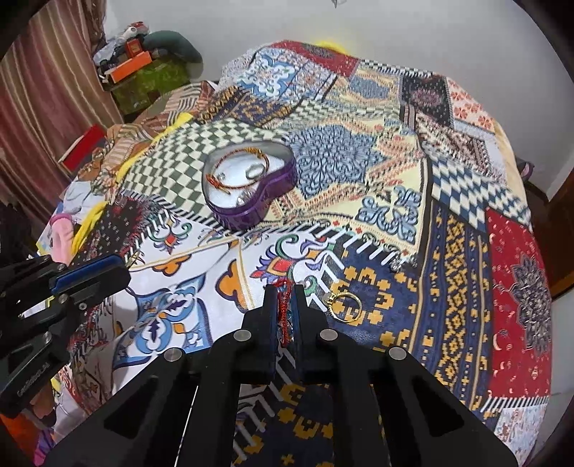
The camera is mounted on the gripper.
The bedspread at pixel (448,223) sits 6 inches from the camera.
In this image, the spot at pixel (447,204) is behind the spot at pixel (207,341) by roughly 2 inches.
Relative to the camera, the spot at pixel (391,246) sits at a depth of 6 inches.
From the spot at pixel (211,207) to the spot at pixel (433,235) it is 8 inches.
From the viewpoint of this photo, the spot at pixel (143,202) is 10 inches away.
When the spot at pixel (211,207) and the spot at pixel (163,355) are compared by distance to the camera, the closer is the spot at pixel (163,355).
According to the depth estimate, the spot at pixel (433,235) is 6 inches from the camera.
